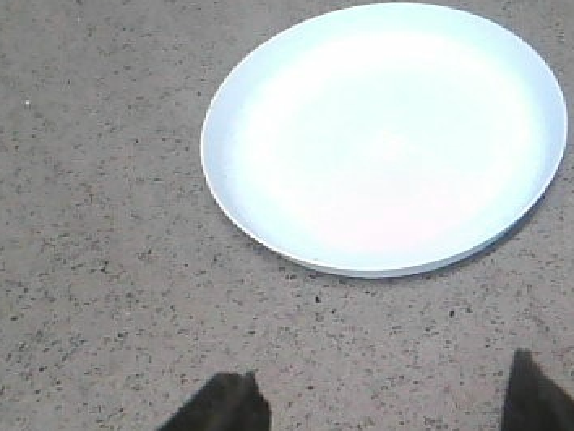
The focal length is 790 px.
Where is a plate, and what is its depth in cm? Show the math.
Position in the image: (385, 138)
Edges: (201, 140), (565, 140)
Size in the image = 565 - 201 = 364 px
Real size ≈ 18.0 cm
Depth = focal length × real size / size in the image = 790 × 18.0 / 364 = 39.1 cm
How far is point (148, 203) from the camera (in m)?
0.405
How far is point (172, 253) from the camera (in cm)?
38.5
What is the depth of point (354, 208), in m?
0.386
